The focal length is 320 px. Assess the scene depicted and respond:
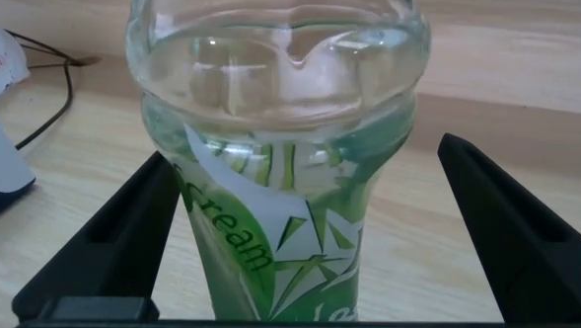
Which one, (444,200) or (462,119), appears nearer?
(444,200)

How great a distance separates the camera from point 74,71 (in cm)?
52.3

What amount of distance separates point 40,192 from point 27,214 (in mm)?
29

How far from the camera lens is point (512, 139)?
0.330 m

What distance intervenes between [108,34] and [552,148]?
25.84 inches

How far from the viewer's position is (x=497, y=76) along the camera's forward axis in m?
0.378

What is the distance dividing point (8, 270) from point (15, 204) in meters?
0.080

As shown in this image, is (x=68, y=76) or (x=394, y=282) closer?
(x=394, y=282)

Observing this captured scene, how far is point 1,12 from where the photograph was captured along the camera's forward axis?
0.614m

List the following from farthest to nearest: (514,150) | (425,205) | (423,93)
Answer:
(423,93) > (514,150) > (425,205)

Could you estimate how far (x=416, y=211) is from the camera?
260mm

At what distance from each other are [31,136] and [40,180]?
7.8cm

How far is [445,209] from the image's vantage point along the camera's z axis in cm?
26.0

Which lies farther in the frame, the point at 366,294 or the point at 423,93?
the point at 423,93

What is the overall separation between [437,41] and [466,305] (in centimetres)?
30.1

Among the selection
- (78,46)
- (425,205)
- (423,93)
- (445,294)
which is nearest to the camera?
(445,294)

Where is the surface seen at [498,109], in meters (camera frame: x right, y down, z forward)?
(0.247, -0.065, 0.380)

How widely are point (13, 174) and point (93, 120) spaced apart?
0.479 ft

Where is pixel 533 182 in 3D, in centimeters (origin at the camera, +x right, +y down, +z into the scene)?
(21.2, 1.6, 28.0)

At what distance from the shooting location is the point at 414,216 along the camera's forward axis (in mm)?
256

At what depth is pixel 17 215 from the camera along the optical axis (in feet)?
0.908

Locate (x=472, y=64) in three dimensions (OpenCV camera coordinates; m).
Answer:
(0.216, -0.118, 0.381)

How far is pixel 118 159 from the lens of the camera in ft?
1.103
